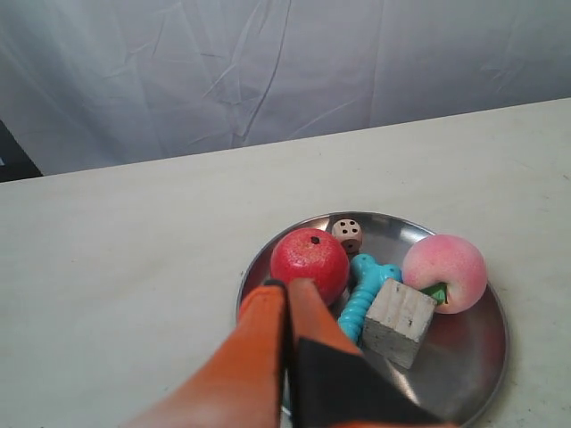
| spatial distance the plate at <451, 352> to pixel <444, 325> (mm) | 30 |
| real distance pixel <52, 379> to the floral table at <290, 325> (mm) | no floral table in this image |
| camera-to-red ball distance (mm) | 425 |
